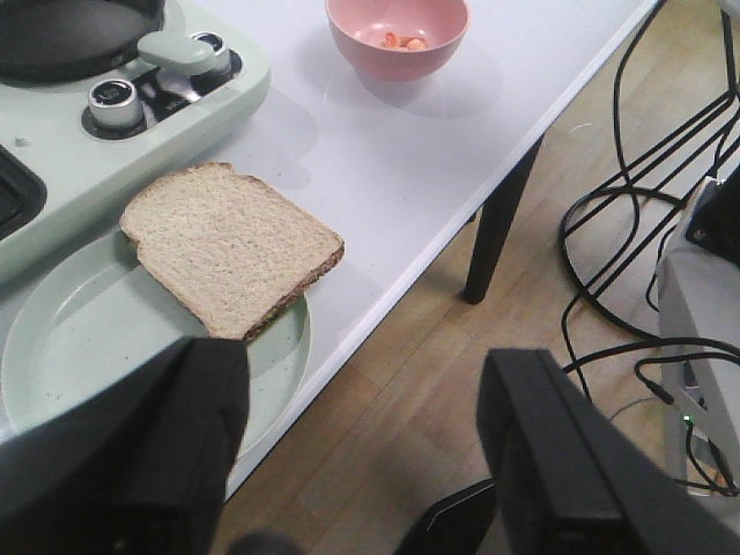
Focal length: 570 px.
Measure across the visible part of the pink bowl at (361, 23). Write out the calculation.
Physical size ≈ 11.3 cm
Edge pixels: (334, 40), (460, 40)
Size in pixels = 460 − 334 = 126 px
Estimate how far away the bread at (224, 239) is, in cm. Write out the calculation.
Physical size ≈ 10.4 cm
Edge pixels: (171, 292), (275, 191)
Size in pixels = √((275 − 171)² + (292 − 191)²) = 145 px
Distance = focal length × physical size ÷ size in pixels = 570 × 10.4 ÷ 145 = 40.9 cm
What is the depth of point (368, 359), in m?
1.233
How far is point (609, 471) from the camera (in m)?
0.077
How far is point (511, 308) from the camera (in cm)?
133.9
